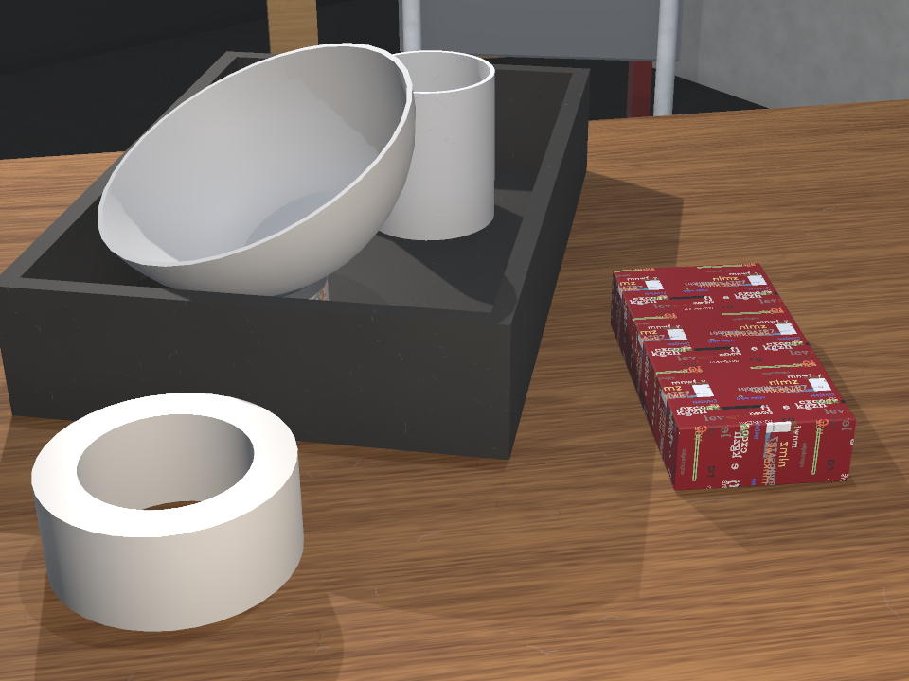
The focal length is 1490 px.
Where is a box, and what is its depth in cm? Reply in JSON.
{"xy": [728, 378], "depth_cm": 72.9}
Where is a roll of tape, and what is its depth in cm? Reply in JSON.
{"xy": [175, 546], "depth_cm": 60.1}
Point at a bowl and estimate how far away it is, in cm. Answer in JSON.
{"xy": [266, 173], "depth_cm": 86.7}
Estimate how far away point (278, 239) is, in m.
0.718
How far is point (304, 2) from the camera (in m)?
2.547
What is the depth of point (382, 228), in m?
0.961
